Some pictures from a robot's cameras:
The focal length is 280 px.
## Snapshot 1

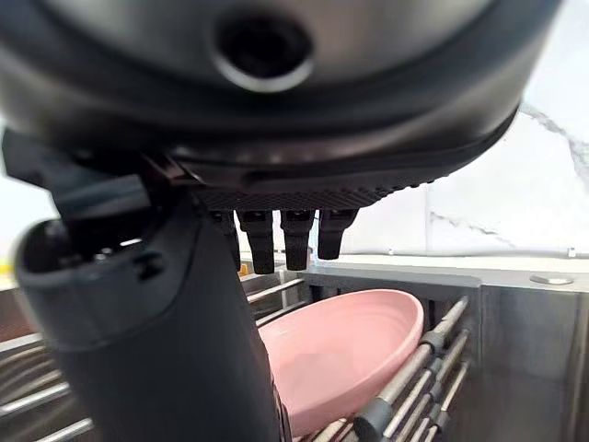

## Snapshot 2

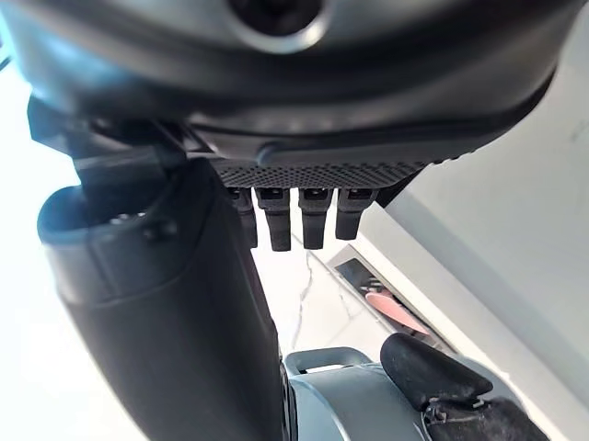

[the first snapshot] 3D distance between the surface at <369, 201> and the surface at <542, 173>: 36.5 cm
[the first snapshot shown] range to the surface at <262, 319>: 35.6 cm
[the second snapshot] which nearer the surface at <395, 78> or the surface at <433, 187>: the surface at <395, 78>
